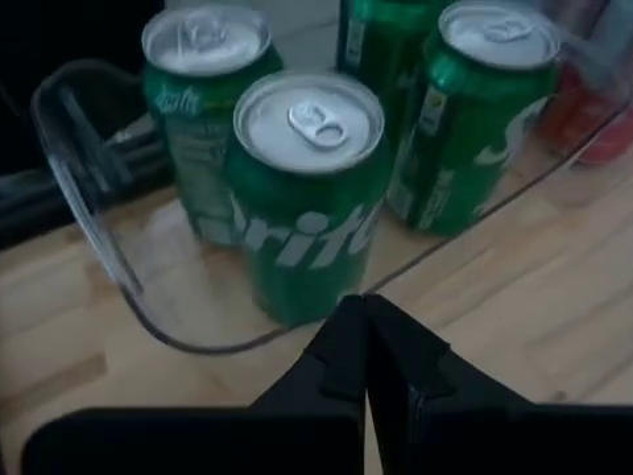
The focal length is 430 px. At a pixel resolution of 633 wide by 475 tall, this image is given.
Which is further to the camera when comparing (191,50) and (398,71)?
(398,71)

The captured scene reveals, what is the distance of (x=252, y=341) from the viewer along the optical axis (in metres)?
0.235

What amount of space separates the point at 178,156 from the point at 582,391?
239 mm

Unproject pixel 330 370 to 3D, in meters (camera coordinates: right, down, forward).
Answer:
(0.002, 0.021, 0.067)

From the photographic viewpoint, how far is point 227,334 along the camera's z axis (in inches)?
9.30

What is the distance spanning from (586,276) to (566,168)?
95 millimetres

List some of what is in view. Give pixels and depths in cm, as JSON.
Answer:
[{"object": "green cans", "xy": [314, 185], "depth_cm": 14.0}]

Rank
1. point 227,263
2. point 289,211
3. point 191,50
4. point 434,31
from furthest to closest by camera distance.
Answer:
point 227,263 > point 434,31 > point 191,50 > point 289,211

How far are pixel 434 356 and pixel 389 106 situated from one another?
20.1 cm

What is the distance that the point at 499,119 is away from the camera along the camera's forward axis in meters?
0.194

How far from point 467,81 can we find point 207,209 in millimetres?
142

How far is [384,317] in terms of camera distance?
0.089 meters

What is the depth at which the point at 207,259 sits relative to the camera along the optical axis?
0.865 feet

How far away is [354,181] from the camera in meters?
0.144

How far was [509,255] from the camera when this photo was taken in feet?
0.891

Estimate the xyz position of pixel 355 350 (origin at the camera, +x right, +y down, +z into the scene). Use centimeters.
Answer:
(0.7, 2.0, 7.4)

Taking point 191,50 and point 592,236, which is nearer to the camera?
point 191,50

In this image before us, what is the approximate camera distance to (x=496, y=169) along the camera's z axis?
0.729 feet
